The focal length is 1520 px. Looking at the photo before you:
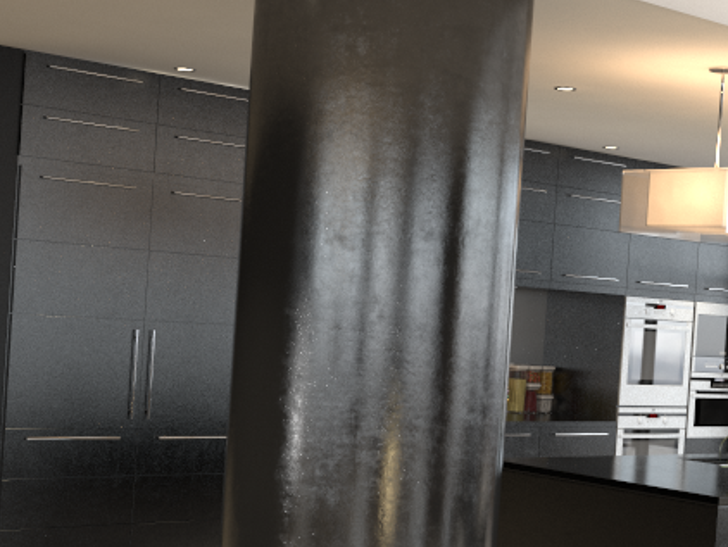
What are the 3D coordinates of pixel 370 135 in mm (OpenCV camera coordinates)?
(19, -415, 4614)

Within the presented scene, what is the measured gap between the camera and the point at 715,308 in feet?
34.0

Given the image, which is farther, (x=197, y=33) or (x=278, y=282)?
(x=197, y=33)

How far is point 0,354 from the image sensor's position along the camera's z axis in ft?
23.0

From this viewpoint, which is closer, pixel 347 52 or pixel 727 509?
pixel 347 52

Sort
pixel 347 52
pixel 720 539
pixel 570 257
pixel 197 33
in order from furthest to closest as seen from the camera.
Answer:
pixel 570 257 → pixel 197 33 → pixel 720 539 → pixel 347 52

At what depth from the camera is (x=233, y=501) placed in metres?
4.77

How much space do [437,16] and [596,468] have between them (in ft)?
7.58

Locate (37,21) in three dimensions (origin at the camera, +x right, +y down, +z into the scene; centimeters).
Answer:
(-133, -102, 631)

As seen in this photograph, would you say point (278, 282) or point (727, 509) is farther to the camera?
point (727, 509)

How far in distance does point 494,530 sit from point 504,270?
823 millimetres

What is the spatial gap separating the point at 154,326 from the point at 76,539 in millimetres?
1087

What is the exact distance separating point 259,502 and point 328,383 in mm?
437

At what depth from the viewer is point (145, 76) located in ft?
24.4

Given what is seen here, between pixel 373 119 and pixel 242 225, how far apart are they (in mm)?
570

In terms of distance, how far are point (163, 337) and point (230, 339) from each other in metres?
0.40

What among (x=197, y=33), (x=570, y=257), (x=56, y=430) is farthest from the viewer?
(x=570, y=257)

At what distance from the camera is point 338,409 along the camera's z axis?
181 inches

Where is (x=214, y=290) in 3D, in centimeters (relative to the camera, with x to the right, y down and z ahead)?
(-75, 9, 772)

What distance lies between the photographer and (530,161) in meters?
9.16

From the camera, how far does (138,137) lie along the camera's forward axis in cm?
742

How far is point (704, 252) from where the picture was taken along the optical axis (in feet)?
33.7

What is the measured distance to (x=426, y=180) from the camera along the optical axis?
15.1 feet
